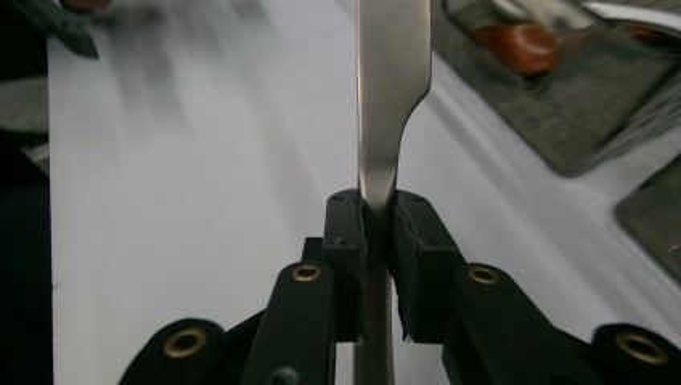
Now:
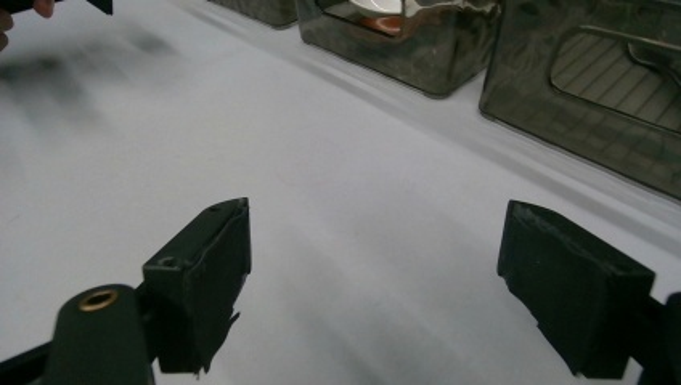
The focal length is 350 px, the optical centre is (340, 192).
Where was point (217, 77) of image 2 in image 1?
[308, 72]
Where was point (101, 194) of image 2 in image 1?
[175, 209]
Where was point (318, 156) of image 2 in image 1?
hidden
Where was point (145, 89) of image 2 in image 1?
[232, 71]
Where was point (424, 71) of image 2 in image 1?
[558, 140]
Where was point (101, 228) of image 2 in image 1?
[171, 253]
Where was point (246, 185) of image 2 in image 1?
hidden
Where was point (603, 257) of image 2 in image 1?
on the gripper
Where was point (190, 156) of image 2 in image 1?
[262, 183]
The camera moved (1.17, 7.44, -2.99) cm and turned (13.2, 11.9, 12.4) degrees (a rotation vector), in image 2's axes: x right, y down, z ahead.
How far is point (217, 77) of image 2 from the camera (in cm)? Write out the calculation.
In image 1: (308, 72)
Lens distortion: small
With the camera's turn undone = (308, 72) rotated by (-13.2, -11.9, -12.4) degrees = (219, 170)
Shift in y = 170 - 77 = 93 px
Pixels from centre = 170 - 192 = -22 px
Depth = (focal length * move down - pixels from centre * move ahead) / shift = (350 * 7.44 - (-22) * (-2.99)) / 93 = (2604 - 65.78) / 93 = 2538.22 / 93 = 27.3 cm
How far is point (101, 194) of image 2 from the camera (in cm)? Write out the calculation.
In image 1: (175, 209)
Lens distortion: small
With the camera's turn undone = (175, 209) rotated by (-13.2, -11.9, -12.4) degrees = (81, 352)
Shift in y = 352 - 194 = 158 px
Pixels from centre = 352 - 192 = 160 px
Depth = (focal length * move down - pixels from centre * move ahead) / shift = (350 * 7.44 - 160 * (-2.99)) / 158 = (2604 - (-478.4)) / 158 = 3082.4 / 158 = 19.5 cm
